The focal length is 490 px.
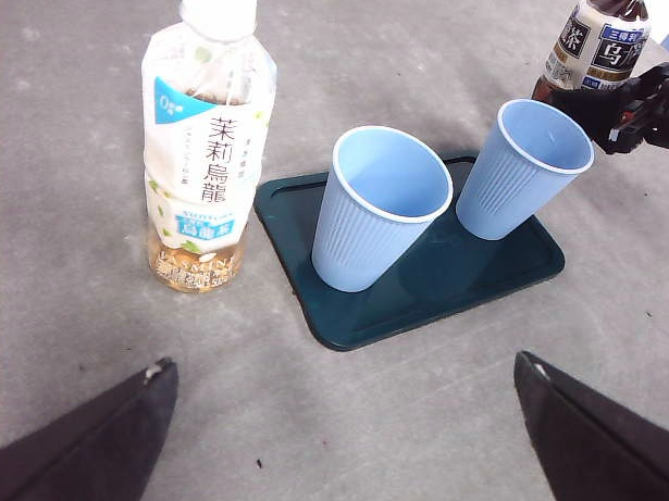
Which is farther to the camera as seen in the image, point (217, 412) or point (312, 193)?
point (312, 193)

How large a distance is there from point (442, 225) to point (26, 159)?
0.351 metres

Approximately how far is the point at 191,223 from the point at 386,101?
0.344 meters

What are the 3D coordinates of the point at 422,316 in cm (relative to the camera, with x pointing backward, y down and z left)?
(-39.8, 5.4, -7.1)

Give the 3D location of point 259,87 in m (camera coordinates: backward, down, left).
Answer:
(-0.238, -0.078, 0.036)

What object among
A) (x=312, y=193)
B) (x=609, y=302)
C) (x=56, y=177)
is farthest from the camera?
(x=609, y=302)

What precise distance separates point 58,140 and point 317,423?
0.303m

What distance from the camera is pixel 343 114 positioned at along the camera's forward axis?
53.0 centimetres

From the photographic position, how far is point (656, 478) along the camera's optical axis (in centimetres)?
7.2

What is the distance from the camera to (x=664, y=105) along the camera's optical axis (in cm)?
43.1

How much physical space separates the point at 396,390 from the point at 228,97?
0.237 meters

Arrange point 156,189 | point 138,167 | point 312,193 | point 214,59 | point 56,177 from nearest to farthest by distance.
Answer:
point 214,59, point 156,189, point 56,177, point 138,167, point 312,193

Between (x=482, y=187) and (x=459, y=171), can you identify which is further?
(x=459, y=171)

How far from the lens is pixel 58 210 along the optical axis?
370 mm

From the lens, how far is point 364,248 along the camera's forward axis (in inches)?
13.24

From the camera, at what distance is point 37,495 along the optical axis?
0.077 m

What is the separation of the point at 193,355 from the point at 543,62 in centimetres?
66.5

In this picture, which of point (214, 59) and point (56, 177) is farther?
point (56, 177)

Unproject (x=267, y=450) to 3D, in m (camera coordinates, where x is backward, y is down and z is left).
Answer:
(-0.314, 0.126, 0.042)

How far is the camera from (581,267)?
0.493 metres

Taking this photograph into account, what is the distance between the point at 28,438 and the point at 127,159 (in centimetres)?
36.6

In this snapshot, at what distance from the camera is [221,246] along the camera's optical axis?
0.322 meters

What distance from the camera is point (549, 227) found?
516mm
